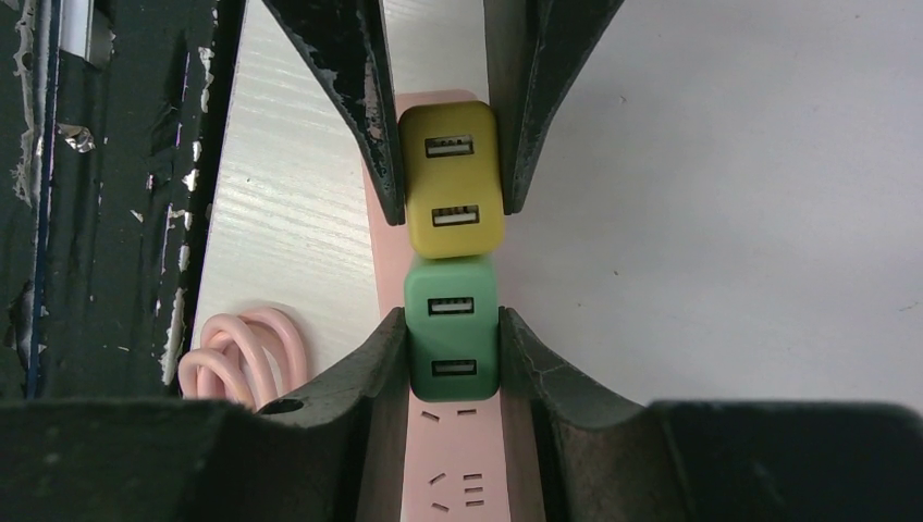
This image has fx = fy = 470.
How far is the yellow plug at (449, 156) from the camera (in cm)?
11.9
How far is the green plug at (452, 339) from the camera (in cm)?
13.0
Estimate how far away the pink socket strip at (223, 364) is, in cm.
18.5
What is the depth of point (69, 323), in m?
0.21
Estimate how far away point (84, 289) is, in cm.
20.3
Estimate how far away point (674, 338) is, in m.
0.20
